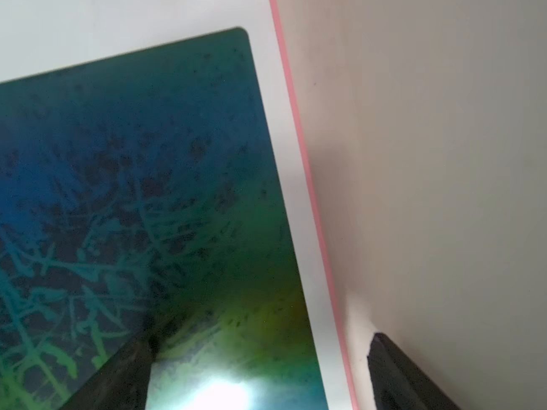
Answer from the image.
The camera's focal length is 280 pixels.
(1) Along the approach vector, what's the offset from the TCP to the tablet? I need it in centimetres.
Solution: 2.4 cm
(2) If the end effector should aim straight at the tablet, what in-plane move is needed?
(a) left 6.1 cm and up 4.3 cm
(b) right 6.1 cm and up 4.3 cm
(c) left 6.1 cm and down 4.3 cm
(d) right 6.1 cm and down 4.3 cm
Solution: a
